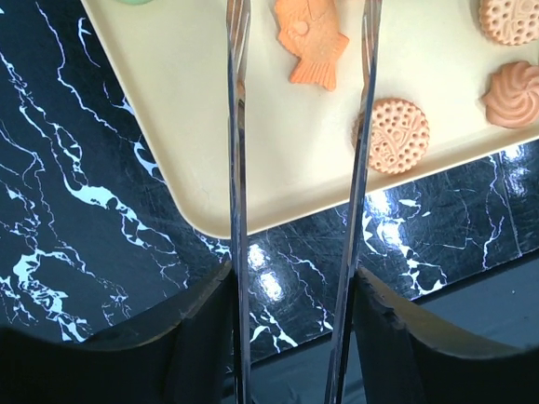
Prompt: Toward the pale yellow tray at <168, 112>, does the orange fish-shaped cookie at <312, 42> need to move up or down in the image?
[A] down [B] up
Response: A

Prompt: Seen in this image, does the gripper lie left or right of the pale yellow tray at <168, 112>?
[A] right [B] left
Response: A

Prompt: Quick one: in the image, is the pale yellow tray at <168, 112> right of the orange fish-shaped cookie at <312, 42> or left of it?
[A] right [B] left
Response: B

